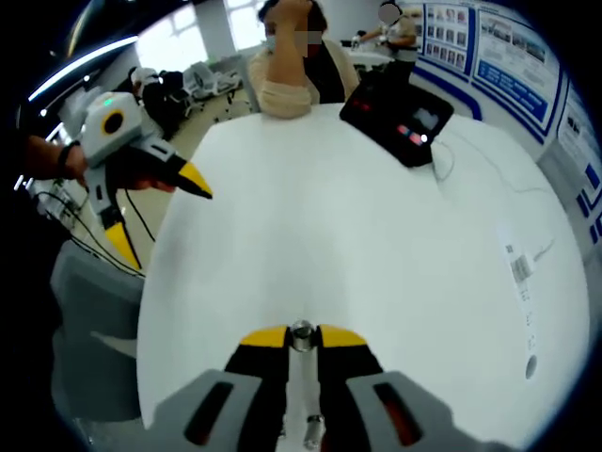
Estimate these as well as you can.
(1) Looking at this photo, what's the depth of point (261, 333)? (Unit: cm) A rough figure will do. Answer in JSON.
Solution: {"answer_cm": 9}
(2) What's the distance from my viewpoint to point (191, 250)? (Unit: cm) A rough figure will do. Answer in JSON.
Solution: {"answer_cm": 25}
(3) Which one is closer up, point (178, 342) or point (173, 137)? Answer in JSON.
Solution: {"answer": "point (178, 342)"}
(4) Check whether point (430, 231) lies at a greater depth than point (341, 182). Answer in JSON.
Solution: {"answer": false}
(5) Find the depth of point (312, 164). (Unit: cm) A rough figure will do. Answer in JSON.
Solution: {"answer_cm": 31}
